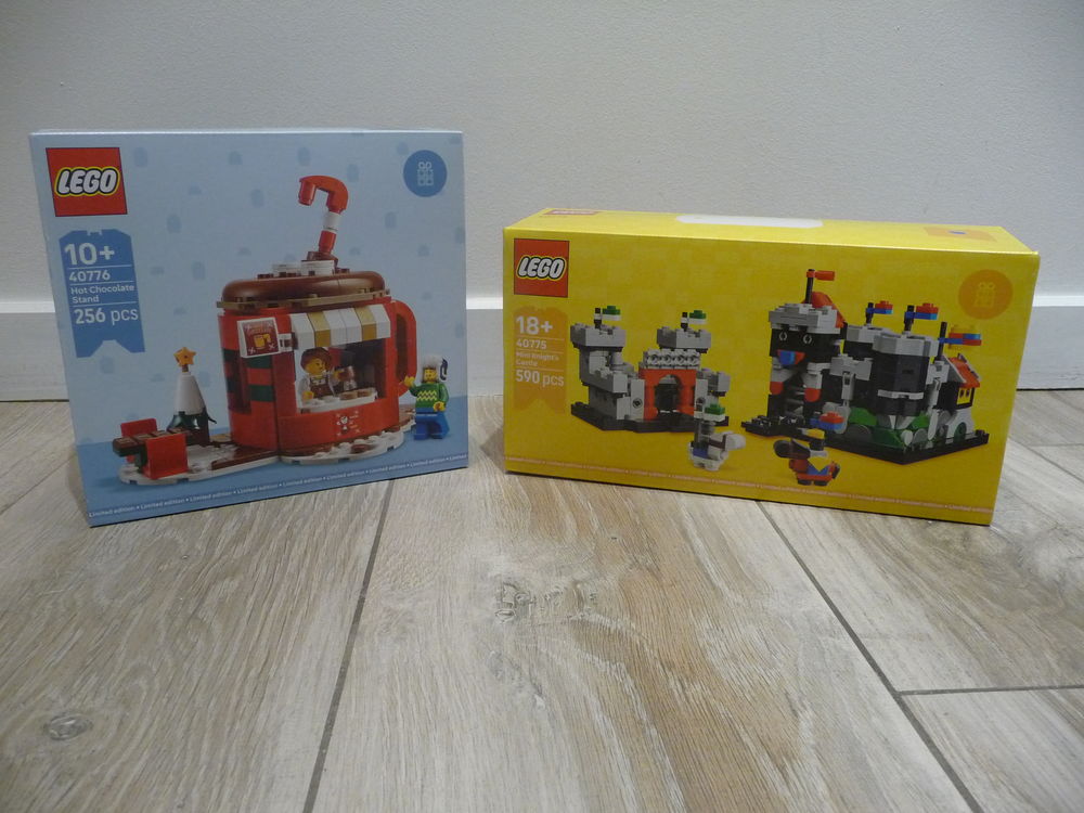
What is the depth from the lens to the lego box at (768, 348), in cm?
50.3
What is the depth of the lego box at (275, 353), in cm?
48.3
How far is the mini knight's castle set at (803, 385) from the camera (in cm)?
50.3
